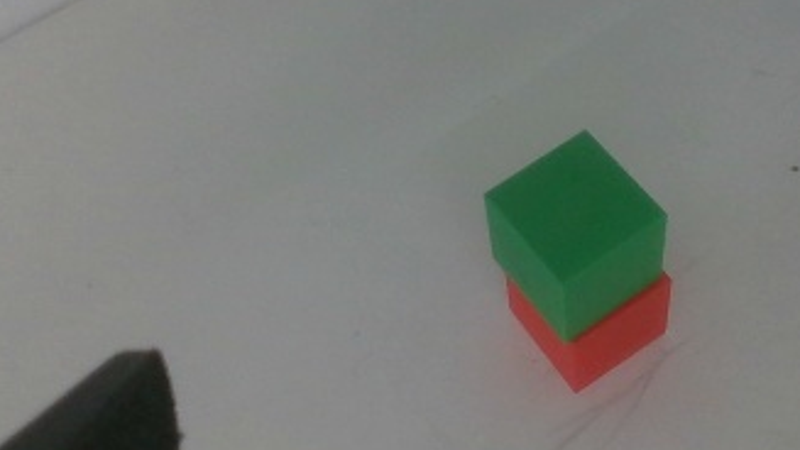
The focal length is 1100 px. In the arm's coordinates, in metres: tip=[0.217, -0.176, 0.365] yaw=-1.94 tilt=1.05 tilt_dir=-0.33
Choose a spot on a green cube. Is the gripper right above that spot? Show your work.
Green cube: at (578, 223)
Going straight down, the gripper lands: below the image
Offset right in the image ≈ 0.009 m
Offset up in the image ≈ 0.177 m
Image right, in the arm's axes = (cos(yaw), sin(yaw)) = (cos(-1.94), sin(-1.94)) = (-0.361, -0.933)
Image up, in the arm's axes = (-sin(yaw), cos(yaw)) = (0.933, -0.361)
Move = offset right · image right + offset up · image up = 0.009 · (-0.361, -0.933) + 0.177 · (0.933, -0.361) = (0.162, -0.072) m
Goal = tip + move = (0.217, -0.176) + (0.162, -0.072) = (0.379, -0.248) m
Length of the move = √(0.162² + (-0.072)²) = 0.177 m
Lined up (within 0.02 m)? 0.177 ≥ 0.02, so no
